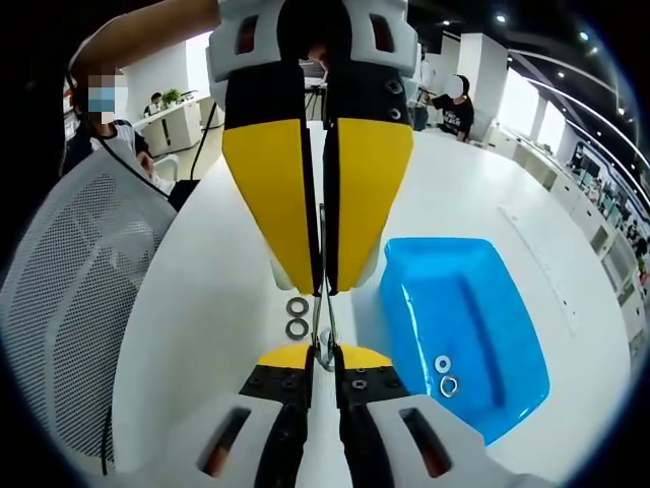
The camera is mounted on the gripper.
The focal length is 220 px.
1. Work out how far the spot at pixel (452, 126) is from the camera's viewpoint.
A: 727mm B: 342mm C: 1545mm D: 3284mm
C: 1545mm
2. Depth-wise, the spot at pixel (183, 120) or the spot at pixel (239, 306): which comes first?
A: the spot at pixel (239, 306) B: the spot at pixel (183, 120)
A: the spot at pixel (239, 306)
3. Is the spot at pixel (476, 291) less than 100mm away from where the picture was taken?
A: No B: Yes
A: No
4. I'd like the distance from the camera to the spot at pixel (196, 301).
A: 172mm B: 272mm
A: 172mm
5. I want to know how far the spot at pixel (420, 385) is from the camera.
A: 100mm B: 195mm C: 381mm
A: 100mm
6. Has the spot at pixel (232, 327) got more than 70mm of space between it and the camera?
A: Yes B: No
A: Yes
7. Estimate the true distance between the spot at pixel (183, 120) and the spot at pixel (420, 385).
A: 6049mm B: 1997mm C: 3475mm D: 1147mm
C: 3475mm
